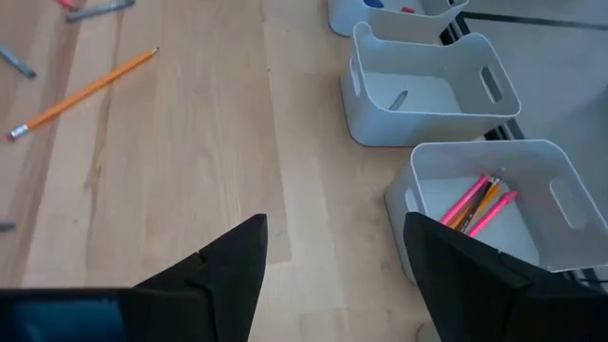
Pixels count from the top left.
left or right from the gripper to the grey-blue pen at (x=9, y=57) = left
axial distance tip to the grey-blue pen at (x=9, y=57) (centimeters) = 27.0
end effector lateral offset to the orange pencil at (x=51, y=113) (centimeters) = left by 28.3
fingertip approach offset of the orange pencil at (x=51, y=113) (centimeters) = 23.1
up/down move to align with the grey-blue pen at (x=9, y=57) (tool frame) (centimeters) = up by 5.6
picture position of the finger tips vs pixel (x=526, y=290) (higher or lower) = higher
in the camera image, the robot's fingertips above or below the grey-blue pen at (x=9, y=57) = below
